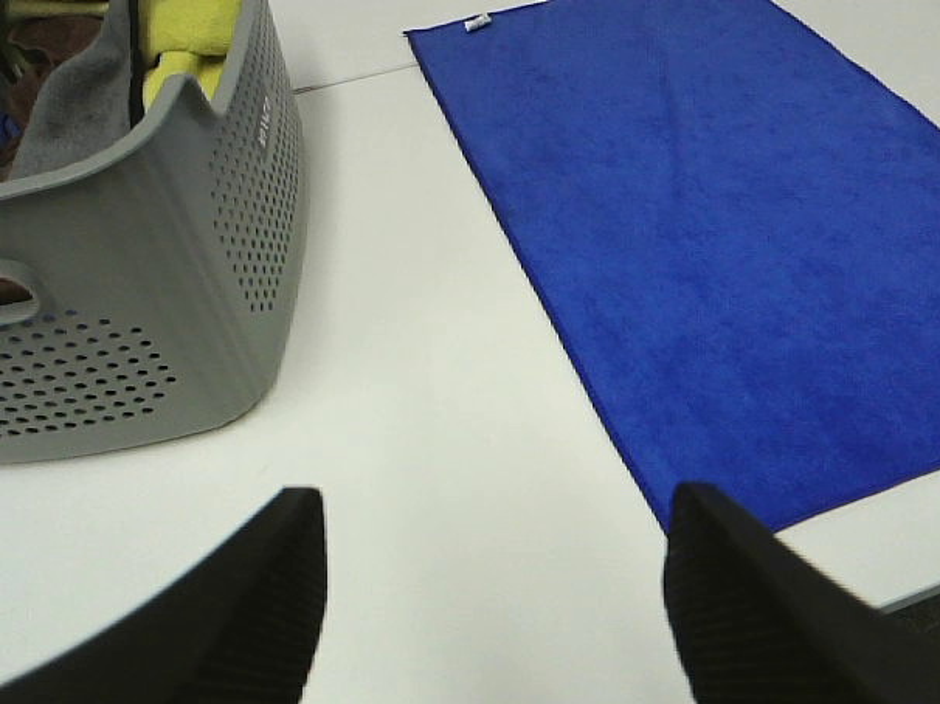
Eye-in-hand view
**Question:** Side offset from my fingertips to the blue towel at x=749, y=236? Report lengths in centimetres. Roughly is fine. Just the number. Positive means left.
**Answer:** -18

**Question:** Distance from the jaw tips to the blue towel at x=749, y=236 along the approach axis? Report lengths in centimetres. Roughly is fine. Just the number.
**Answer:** 41

